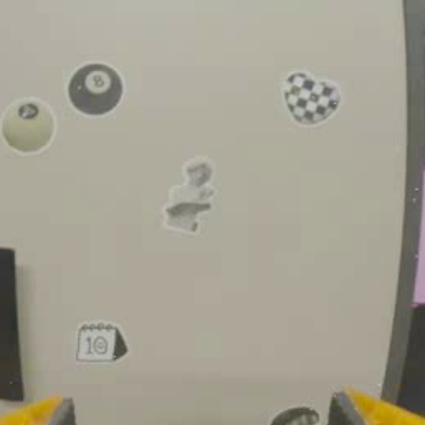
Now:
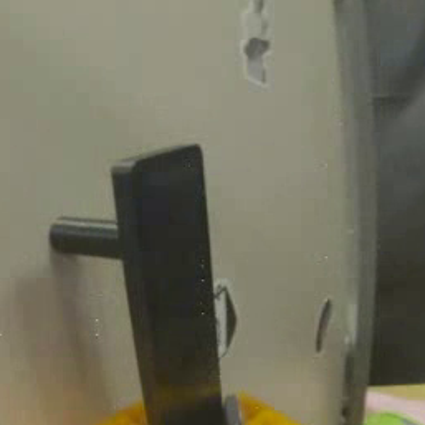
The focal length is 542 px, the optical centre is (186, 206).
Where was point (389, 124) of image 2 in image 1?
hidden
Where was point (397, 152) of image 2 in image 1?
hidden
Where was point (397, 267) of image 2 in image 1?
hidden
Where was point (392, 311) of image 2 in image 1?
hidden
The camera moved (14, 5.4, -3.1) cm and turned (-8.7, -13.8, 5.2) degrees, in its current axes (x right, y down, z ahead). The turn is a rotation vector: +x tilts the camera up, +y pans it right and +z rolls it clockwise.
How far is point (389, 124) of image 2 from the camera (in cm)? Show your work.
Same point in image 1: hidden, so can't triangulate
Depth ≈ 92.9 cm
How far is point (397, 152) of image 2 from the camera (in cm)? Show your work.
Same point in image 1: hidden, so can't triangulate
Depth ≈ 93.6 cm
